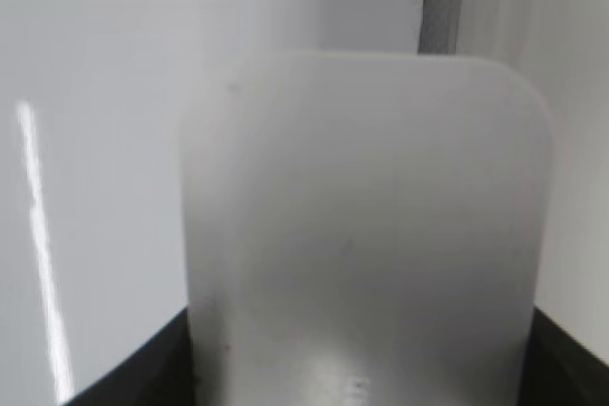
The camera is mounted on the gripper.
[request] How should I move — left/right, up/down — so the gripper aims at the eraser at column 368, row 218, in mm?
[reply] It needs 2 mm right and 33 mm up.
